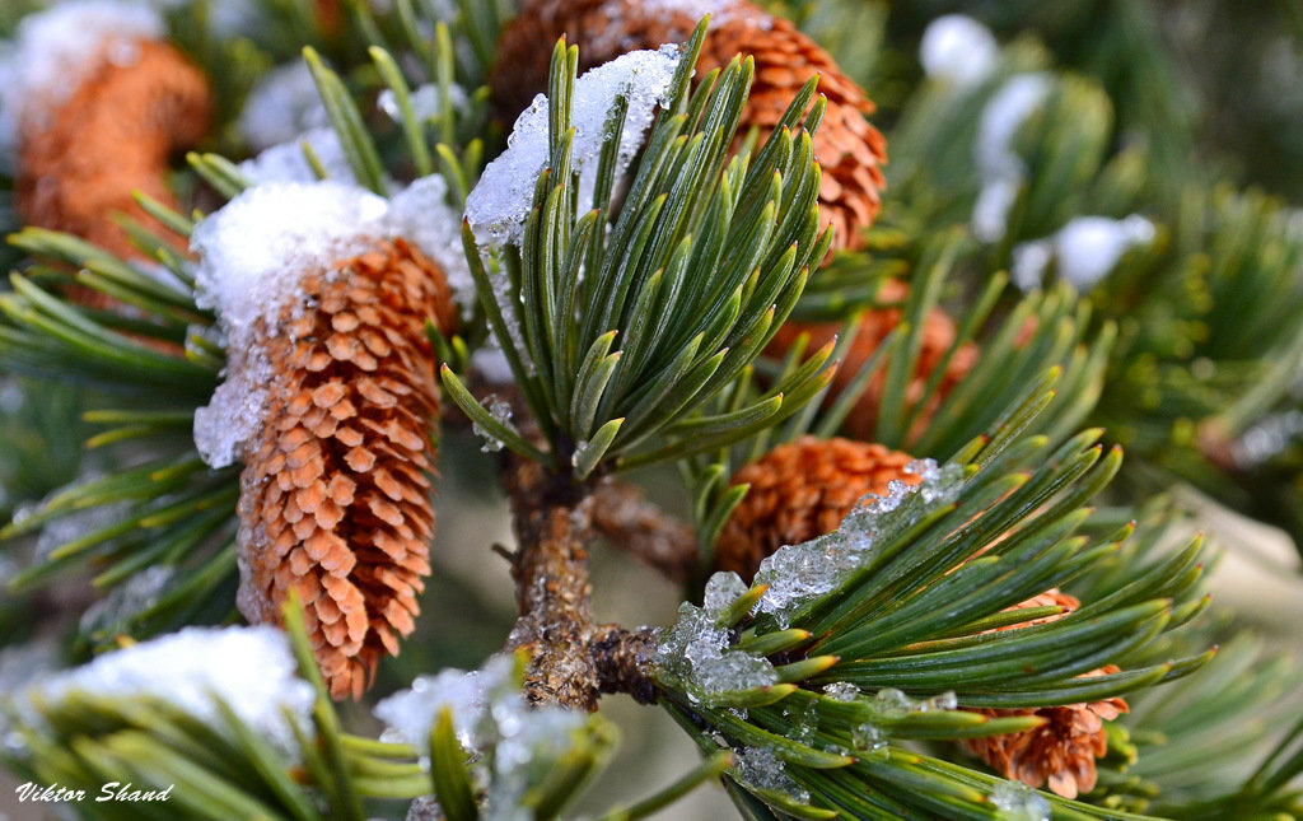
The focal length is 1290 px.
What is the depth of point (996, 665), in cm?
13.8
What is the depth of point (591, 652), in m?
0.151
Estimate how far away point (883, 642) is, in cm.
14.3
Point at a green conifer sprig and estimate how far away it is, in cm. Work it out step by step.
Position in the image: (658, 280)
Endpoints: (560, 469), (752, 69)
Size in pixels = sqrt((752 - 560)^2 + (469 - 69)^2) = 444 px
Physical size: about 5.0 cm
Depth = focal length * physical size / size in pixels = 1290 * 5.0 / 444 = 14.5 cm
